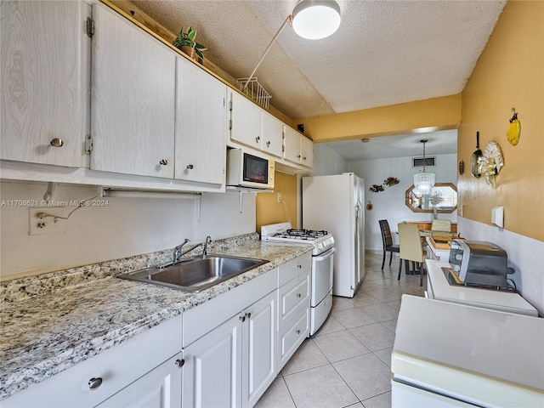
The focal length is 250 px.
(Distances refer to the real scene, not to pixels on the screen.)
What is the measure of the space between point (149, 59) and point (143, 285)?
1.04 meters

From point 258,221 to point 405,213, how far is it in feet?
15.3

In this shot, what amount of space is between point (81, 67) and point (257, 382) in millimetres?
1734

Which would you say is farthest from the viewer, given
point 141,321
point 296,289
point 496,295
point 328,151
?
point 328,151

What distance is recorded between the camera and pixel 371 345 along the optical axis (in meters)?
2.22

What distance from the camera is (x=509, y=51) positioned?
1.35 metres

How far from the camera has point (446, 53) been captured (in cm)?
189

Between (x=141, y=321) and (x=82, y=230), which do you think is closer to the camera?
(x=141, y=321)

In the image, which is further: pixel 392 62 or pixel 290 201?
pixel 290 201

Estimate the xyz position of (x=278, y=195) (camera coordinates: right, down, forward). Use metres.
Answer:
(0.08, -0.11, 3.07)

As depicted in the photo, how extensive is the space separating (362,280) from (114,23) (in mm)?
4140

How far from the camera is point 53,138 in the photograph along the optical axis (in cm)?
85

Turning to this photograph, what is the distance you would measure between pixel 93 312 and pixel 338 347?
1.99 meters

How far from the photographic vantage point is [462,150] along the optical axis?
8.06ft

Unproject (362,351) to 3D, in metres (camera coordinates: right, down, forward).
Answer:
(0.77, 1.25, 2.13)

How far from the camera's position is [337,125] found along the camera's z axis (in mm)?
3133

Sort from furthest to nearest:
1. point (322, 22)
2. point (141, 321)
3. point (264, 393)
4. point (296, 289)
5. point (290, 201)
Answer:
point (290, 201), point (296, 289), point (264, 393), point (322, 22), point (141, 321)

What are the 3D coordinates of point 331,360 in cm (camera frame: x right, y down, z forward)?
(47, 125, 201)

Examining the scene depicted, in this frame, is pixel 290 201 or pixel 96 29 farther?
pixel 290 201

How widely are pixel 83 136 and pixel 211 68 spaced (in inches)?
55.0

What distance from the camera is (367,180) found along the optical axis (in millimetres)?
6383

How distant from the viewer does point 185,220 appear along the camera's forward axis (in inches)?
69.2

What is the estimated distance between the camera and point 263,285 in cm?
150
